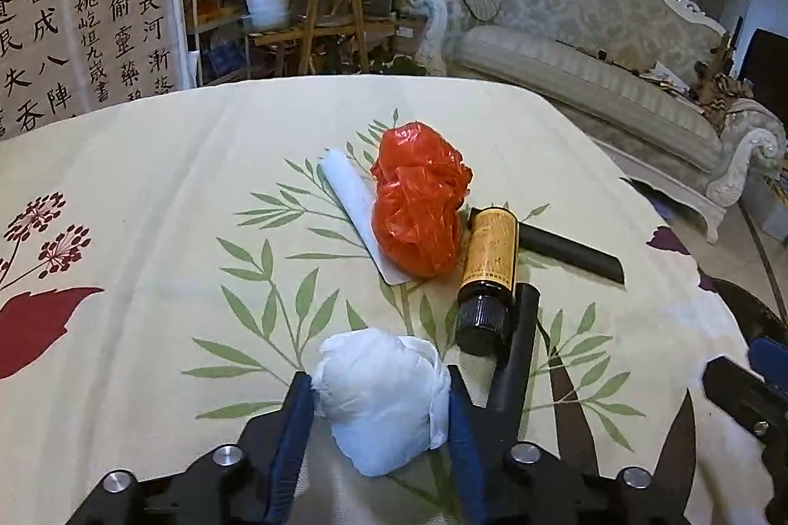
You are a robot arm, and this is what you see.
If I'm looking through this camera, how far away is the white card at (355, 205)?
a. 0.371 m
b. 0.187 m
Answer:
b. 0.187 m
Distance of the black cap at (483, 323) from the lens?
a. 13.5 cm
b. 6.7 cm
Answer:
a. 13.5 cm
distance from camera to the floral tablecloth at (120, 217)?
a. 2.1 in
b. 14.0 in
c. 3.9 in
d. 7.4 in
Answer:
d. 7.4 in
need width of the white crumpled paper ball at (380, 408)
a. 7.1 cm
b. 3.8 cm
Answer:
b. 3.8 cm
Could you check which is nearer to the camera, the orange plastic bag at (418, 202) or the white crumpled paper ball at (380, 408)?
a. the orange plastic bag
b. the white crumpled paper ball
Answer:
b. the white crumpled paper ball
